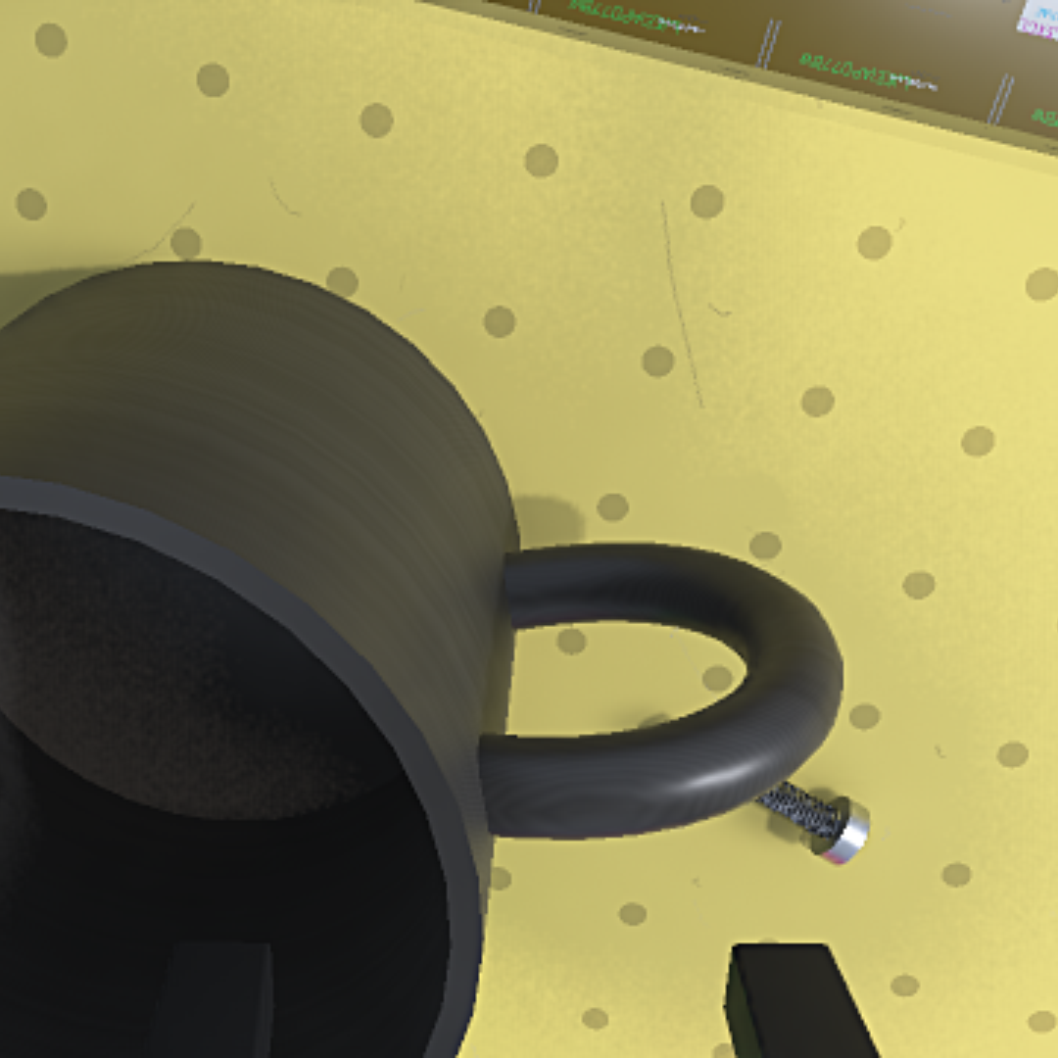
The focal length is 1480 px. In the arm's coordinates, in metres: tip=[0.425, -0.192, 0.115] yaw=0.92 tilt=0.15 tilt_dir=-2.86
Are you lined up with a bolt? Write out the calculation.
Bolt: at (821, 821)
Going straight down, the gripper lands at: (526, 668)
Offset right in the image ≈ 0.043 m
Offset up in the image ≈ -0.018 m
Image right, in the arm's axes = (cos(yaw), sin(yaw)) = (cos(0.92), sin(0.92)) = (0.606, 0.796)
Image up, in the arm's axes = (-sin(yaw), cos(yaw)) = (-0.796, 0.606)
Move = offset right * image right + offset up * image up = 0.043 * (0.606, 0.796) + (-0.018) * (-0.796, 0.606) = (0.040, 0.023) m
Target = tip + move = (0.425, -0.192) + (0.040, 0.023) = (0.465, -0.169) m
Length of the move = sqrt(0.040^2 + 0.023^2) = 0.046 m
Lined up (within 0.02 m)? 0.046 >= 0.02, so no
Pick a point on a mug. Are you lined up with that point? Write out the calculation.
Mug: at (121, 712)
Going straight down, the gripper lands at: (526, 668)
Offset right in the image ≈ -0.060 m
Offset up in the image ≈ -0.009 m
Image right, in the arm's axes = (cos(yaw), sin(yaw)) = (cos(0.92), sin(0.92)) = (0.606, 0.796)
Image up, in the arm's axes = (-sin(yaw), cos(yaw)) = (-0.796, 0.606)
Move = offset right * image right + offset up * image up = -0.060 * (0.606, 0.796) + (-0.009) * (-0.796, 0.606) = (-0.029, -0.053) m
Target = tip + move = (0.425, -0.192) + (-0.029, -0.053) = (0.396, -0.245) m
Length of the move = sqrt((-0.029)^2 + (-0.053)^2) = 0.060 m
Lined up (within 0.02 m)? 0.060 >= 0.02, so no
